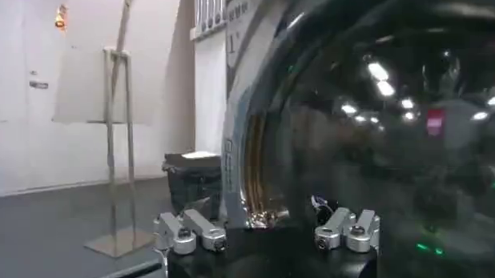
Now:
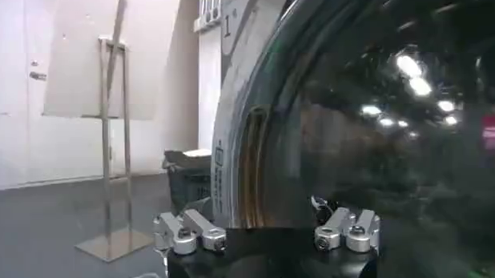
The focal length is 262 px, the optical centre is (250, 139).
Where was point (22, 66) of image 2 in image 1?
[22, 75]
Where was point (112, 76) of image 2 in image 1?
[116, 84]
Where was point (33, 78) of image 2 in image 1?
[32, 86]
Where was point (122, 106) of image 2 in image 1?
[126, 111]
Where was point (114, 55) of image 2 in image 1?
[118, 64]
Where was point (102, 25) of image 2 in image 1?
[107, 37]
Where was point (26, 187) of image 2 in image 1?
[26, 194]
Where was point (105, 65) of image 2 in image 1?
[109, 73]
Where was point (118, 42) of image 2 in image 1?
[121, 52]
